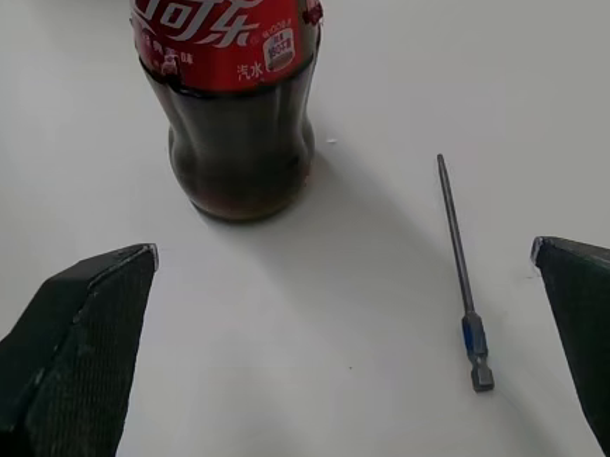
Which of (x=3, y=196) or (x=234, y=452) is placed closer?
(x=234, y=452)

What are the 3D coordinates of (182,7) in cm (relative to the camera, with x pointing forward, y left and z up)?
(13.4, 3.0, 5.4)

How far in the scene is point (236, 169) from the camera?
0.195 metres

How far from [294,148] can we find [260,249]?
0.042 metres

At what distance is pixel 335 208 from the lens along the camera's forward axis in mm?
227

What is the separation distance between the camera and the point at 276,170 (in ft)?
0.666

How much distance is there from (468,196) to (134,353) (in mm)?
173

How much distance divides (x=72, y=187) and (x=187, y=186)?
5.5cm

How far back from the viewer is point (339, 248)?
0.713ft

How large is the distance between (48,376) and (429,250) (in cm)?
17.5

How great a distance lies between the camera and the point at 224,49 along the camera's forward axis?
14.4 cm

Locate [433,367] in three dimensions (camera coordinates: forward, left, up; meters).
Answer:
(0.194, -0.044, -0.048)

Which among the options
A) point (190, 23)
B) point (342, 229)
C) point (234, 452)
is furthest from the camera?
point (342, 229)

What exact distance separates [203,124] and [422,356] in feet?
0.357

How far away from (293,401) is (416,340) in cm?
4.9

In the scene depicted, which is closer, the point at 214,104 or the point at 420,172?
the point at 214,104

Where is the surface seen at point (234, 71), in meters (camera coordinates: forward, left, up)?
(0.149, 0.019, 0.043)

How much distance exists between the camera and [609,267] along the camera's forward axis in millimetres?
81

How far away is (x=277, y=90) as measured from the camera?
16.2 cm

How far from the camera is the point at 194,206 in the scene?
8.83 inches

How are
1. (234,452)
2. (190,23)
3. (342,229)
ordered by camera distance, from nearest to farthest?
(190,23) → (234,452) → (342,229)

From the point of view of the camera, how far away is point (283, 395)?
18.7 cm
